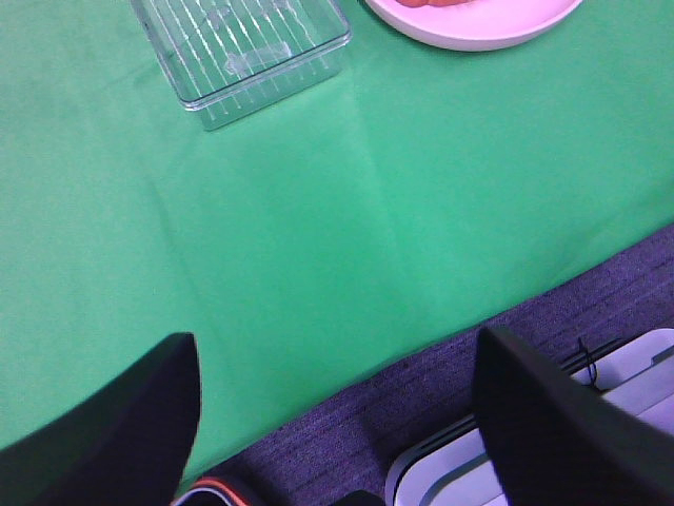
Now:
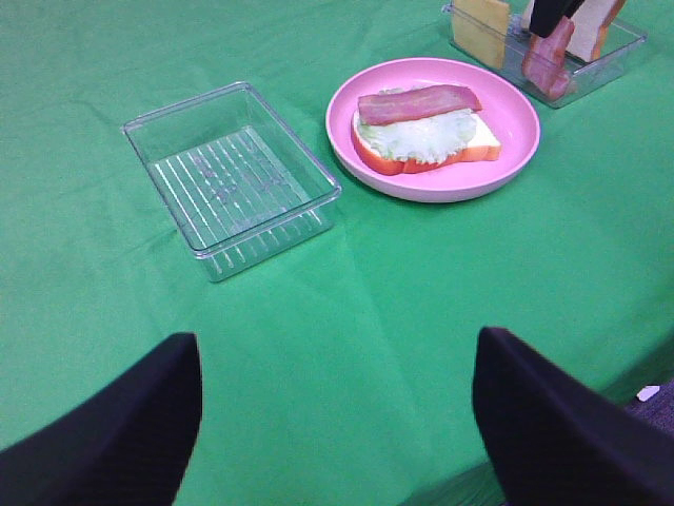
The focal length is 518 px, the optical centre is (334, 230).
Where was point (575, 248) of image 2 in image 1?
[603, 117]
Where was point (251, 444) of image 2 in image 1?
[246, 300]
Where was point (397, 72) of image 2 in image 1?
out of view
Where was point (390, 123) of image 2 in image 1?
out of view
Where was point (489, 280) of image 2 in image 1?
[502, 149]
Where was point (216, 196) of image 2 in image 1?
[207, 19]
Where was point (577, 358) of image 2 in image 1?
[575, 240]
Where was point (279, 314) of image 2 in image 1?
[277, 171]
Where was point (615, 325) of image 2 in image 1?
[623, 207]
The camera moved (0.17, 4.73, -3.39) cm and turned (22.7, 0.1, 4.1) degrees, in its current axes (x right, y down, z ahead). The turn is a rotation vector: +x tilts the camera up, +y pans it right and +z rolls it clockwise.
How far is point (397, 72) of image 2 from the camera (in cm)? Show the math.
Match in image 1: out of view, so can't triangulate
Depth by eye: about 58.6 cm
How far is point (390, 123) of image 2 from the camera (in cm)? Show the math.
Match in image 1: out of view, so can't triangulate
Depth by eye: about 52.5 cm
